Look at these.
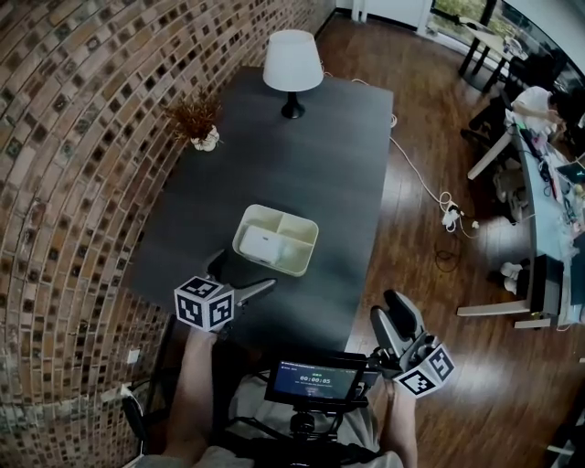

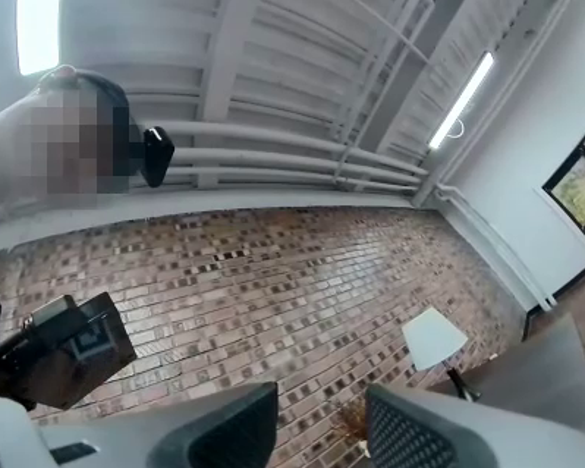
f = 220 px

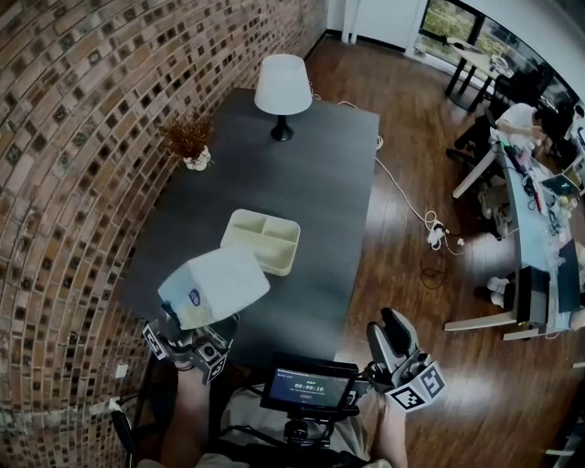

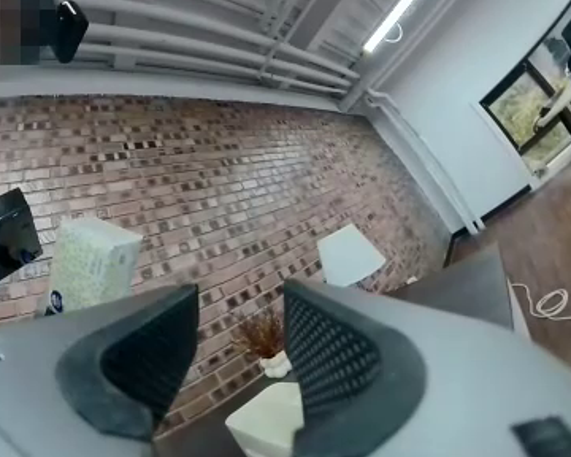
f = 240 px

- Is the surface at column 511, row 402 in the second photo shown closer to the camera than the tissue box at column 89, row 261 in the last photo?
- No
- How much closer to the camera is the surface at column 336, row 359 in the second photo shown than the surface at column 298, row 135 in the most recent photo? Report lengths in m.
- 1.11 meters
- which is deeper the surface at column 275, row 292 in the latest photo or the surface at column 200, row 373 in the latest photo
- The surface at column 275, row 292 in the latest photo
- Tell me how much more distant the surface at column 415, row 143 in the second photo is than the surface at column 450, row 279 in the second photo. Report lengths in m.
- 0.95 meters
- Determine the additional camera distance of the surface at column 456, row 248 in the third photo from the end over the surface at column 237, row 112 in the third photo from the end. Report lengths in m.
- 0.90 meters
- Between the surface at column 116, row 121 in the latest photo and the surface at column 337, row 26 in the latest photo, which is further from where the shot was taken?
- The surface at column 337, row 26 in the latest photo
